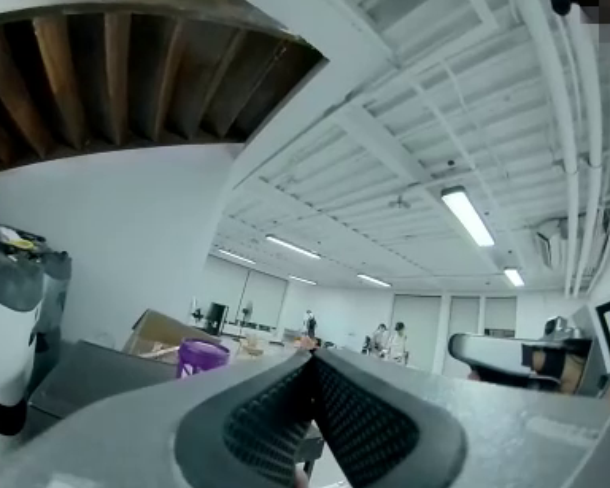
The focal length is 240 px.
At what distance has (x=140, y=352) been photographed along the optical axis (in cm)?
103.7

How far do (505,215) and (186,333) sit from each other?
3307mm

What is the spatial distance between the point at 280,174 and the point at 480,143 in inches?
82.28

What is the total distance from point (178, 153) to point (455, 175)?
232.3 cm

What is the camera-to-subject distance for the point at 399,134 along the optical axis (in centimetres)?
173.8

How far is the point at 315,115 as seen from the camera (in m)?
1.457

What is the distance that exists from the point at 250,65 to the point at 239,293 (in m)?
5.328

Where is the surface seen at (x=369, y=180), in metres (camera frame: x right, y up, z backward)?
(0.690, 0.684, -2.473)

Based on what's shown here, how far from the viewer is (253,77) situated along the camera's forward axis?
1.269 metres

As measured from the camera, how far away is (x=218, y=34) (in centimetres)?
86.9

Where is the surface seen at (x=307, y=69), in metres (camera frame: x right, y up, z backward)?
(0.008, 1.098, -1.300)

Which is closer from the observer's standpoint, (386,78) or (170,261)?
(386,78)

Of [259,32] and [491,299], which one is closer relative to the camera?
[259,32]

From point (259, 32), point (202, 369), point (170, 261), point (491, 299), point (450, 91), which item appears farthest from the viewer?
point (491, 299)

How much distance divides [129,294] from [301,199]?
2340 millimetres

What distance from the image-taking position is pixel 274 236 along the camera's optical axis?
445.1 centimetres

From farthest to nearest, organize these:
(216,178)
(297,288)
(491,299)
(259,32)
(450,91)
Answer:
(297,288) → (491,299) → (216,178) → (450,91) → (259,32)

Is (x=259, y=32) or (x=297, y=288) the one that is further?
(x=297, y=288)

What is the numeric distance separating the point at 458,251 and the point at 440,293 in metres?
1.458

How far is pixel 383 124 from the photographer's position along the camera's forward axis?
5.576ft

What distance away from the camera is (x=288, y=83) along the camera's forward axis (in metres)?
1.442

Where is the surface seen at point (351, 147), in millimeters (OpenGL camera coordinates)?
(422, 880, -2053)

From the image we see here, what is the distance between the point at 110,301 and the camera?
4.750 feet
